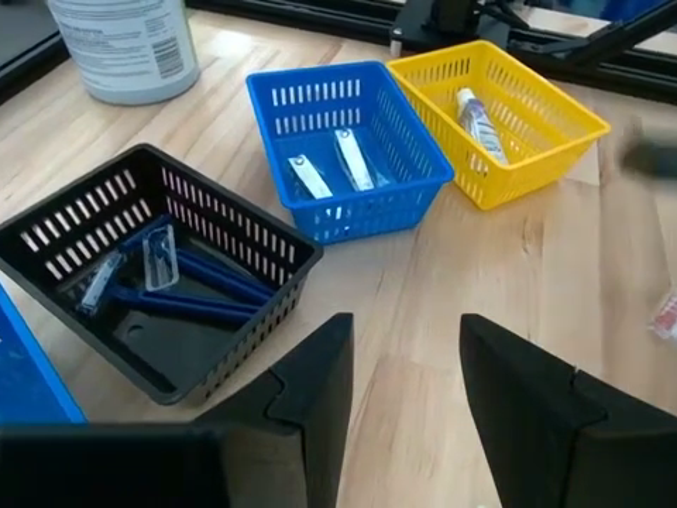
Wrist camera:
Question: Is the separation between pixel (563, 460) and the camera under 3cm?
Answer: no

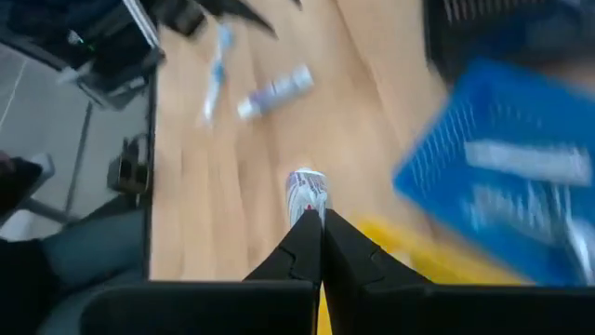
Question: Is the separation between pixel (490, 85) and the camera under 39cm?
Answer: yes

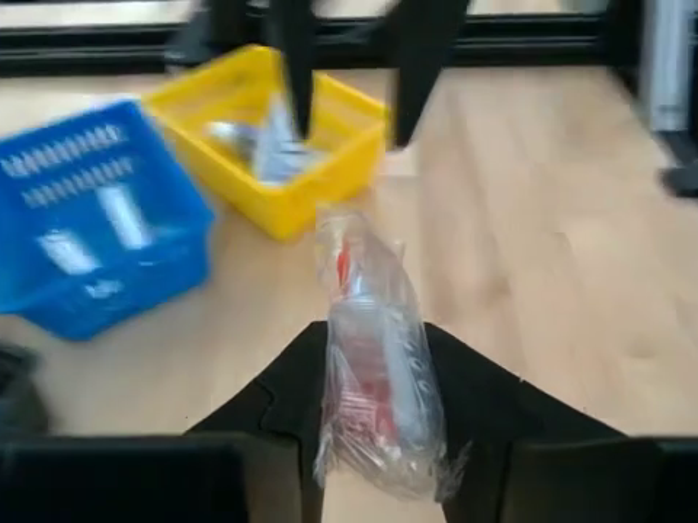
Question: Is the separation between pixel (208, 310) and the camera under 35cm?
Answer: yes

